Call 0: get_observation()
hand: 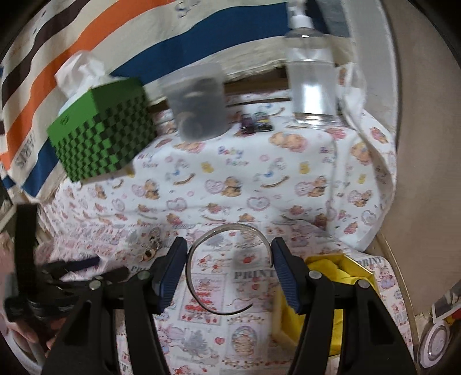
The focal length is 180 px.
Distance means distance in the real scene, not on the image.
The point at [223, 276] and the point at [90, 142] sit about 27.3 cm from each other.
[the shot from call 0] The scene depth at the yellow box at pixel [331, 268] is 16.3 cm.
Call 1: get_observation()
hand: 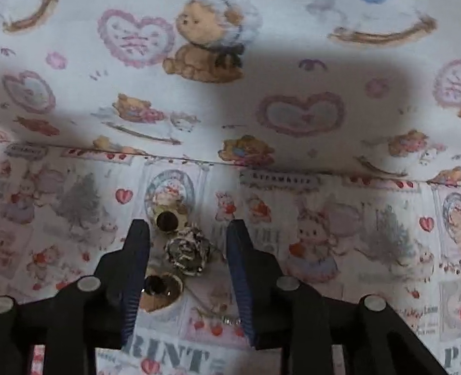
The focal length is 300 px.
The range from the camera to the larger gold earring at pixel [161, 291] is 13.3 cm.
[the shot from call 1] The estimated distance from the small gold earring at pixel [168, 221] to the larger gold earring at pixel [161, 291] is 3.6 cm.
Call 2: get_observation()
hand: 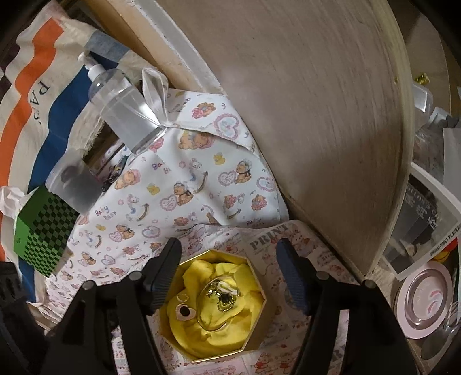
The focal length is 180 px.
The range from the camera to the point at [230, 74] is 13.6 cm.
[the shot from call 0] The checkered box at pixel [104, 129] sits 18.3 cm from the camera.
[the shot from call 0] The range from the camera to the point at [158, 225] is 31.9 cm.
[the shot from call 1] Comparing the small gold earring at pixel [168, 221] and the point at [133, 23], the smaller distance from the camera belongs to the point at [133, 23].
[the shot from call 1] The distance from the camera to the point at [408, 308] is 12.1 cm.
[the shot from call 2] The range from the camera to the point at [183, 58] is 23.6 cm.
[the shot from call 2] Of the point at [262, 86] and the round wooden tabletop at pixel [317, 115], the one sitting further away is the point at [262, 86].
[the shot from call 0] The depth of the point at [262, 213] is 28.1 cm.
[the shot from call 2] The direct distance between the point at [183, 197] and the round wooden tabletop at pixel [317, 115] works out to 22.6 cm.
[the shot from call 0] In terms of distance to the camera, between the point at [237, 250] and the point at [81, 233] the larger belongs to the point at [81, 233].
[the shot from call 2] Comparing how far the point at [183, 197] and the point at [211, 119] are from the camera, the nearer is the point at [211, 119].
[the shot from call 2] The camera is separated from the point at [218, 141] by 23.2 cm.
